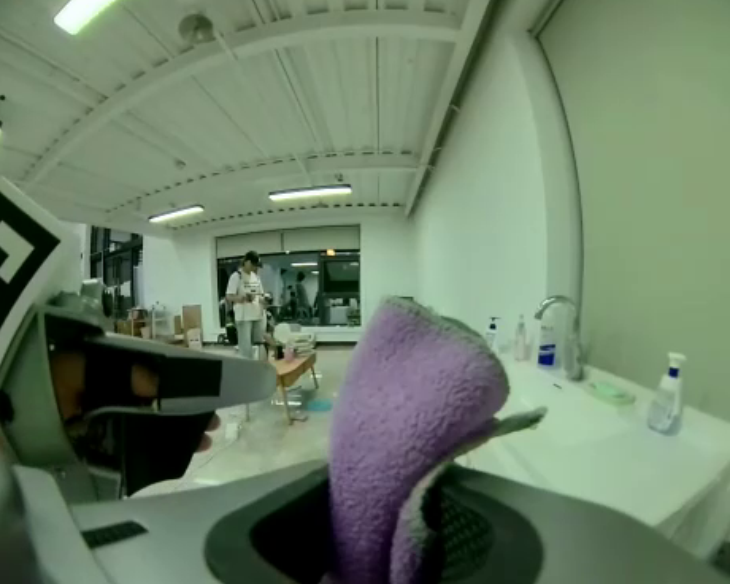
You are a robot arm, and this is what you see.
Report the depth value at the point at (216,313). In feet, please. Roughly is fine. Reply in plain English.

Along the camera's viewing axis, the point at (216,313) is 16 ft out.

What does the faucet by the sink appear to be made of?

The faucet appears to be made of shiny metal.

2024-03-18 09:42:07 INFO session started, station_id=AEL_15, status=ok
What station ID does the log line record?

The log line records the station ID AEL_15.

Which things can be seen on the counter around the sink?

Faucet, several bottles, green soap or dish

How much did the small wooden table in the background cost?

The photo can't show what the table cost, so I can't tell.

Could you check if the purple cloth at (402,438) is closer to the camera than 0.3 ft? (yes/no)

yes

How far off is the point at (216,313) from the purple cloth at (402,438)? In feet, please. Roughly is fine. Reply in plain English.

Between the purple cloth at (402,438) and the point at (216,313), the distance is 19 ft.

